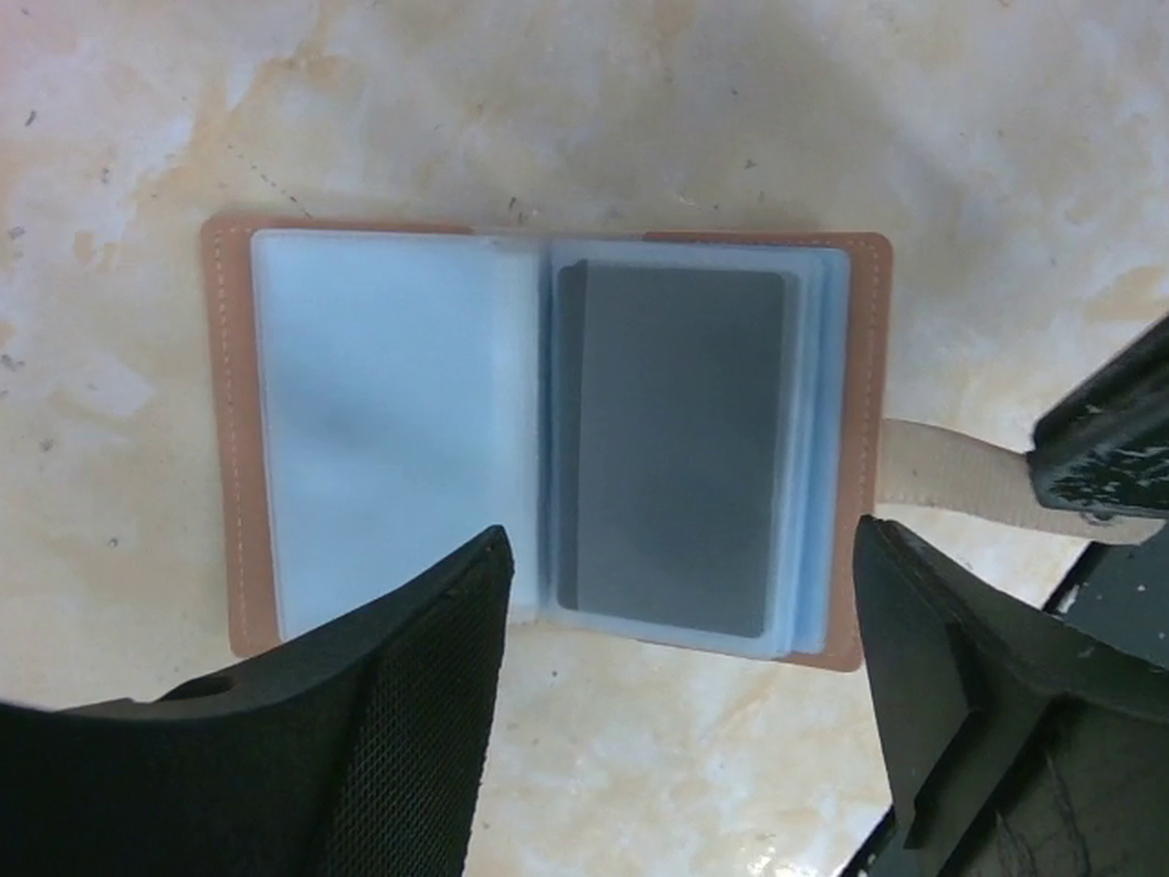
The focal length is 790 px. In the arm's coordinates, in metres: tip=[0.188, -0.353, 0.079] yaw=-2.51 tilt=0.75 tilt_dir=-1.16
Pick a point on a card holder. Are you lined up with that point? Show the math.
Card holder: pixel (603, 393)
Spot straight below the gripper: (661, 499)
Gap right in the image: about -0.013 m
Gap up in the image: about 0.025 m
Image right, in the arm's axes = (cos(yaw), sin(yaw)) = (cos(-2.51), sin(-2.51)) = (-0.807, -0.590)
Image up, in the arm's axes = (-sin(yaw), cos(yaw)) = (0.590, -0.807)
Move = gap right * image right + gap up * image up = -0.013 * (-0.807, -0.590) + 0.025 * (0.590, -0.807) = (0.025, -0.013) m
Goal = tip + move = (0.188, -0.353) + (0.025, -0.013) = (0.213, -0.366) m
Length of the move = sqrt(0.025^2 + (-0.013)^2) = 0.028 m
Lined up (within 0.02 m)? 0.028 >= 0.02, so no
